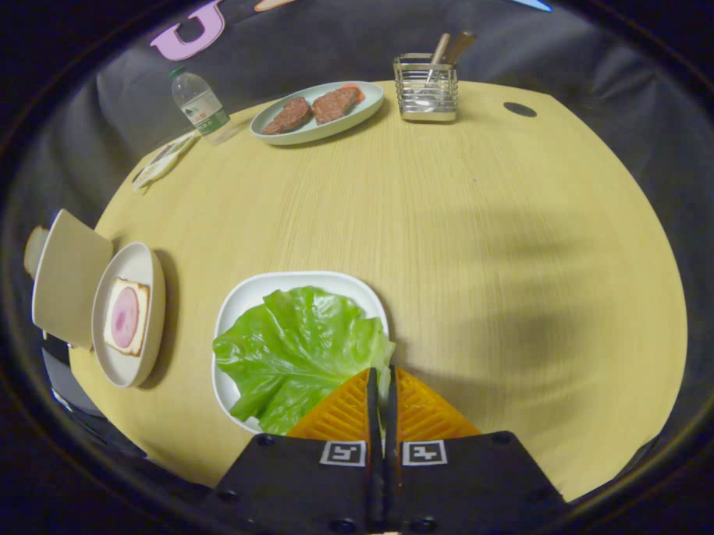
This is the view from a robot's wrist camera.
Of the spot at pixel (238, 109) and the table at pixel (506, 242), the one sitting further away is the spot at pixel (238, 109).
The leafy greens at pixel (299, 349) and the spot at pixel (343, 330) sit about 3.5 cm from each other.
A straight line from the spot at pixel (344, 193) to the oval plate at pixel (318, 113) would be 19.5 cm long.
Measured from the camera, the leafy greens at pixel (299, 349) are 16.3 cm away.
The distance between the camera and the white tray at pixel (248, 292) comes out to 19.6 cm.
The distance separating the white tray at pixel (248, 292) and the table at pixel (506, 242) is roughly 21.8 cm.
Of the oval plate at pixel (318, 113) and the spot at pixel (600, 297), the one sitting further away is the oval plate at pixel (318, 113).
